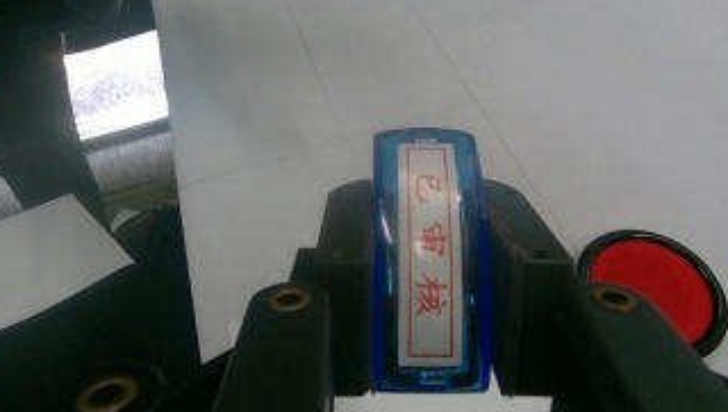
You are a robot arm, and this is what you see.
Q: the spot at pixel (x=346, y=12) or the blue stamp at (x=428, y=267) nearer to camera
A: The blue stamp at (x=428, y=267).
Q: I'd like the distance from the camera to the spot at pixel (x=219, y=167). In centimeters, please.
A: ~31.2 centimeters.
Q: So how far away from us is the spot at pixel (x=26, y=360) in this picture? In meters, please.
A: ~0.270 meters.
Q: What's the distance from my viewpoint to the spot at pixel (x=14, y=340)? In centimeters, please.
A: ~27.8 centimeters.
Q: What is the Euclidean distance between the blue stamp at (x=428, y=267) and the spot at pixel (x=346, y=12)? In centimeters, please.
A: ~34.8 centimeters.
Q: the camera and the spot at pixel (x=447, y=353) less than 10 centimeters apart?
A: Yes.
